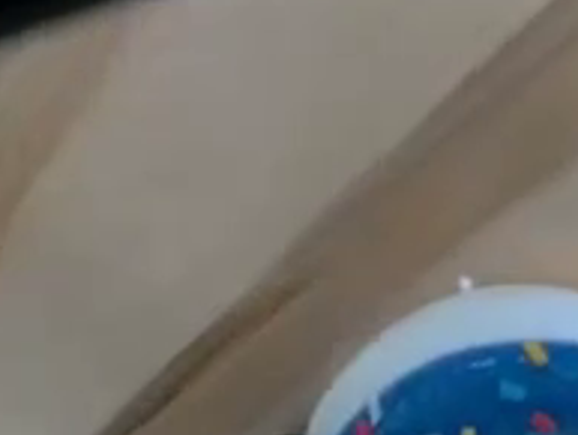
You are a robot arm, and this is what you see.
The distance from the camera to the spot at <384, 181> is 102 millimetres.
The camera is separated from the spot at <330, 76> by 99 millimetres.
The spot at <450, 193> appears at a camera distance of 102 millimetres.
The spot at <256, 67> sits 100 millimetres from the camera.
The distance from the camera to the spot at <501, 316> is 91 millimetres.
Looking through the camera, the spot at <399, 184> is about 102 millimetres away.
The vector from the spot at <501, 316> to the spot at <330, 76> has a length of 29 millimetres.
